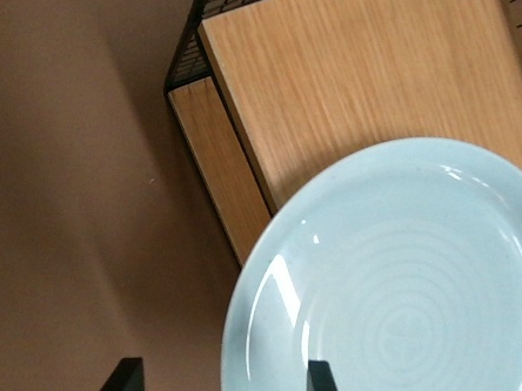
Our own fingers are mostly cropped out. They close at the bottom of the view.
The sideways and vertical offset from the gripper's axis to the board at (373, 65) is 65mm to the right and 125mm up.
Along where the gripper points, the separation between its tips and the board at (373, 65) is 61mm.
